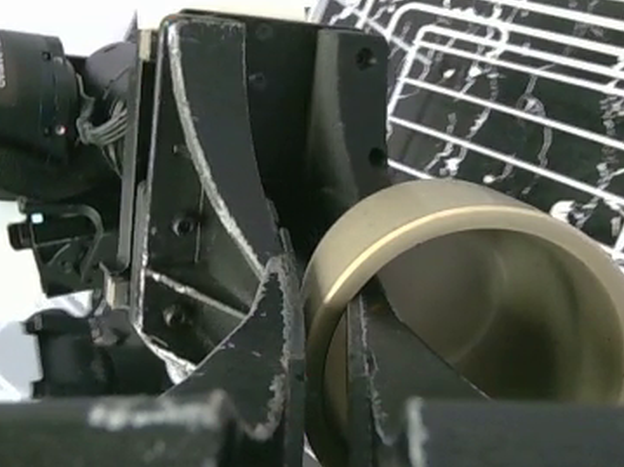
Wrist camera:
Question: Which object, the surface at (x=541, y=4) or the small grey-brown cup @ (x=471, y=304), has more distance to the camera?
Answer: The surface at (x=541, y=4)

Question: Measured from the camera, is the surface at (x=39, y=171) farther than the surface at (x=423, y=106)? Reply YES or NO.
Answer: NO

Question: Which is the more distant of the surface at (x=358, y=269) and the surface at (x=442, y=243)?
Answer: The surface at (x=442, y=243)

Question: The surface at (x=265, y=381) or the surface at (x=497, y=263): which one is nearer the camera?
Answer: The surface at (x=265, y=381)

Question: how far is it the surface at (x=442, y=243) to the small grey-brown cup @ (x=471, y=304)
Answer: 0.7 inches

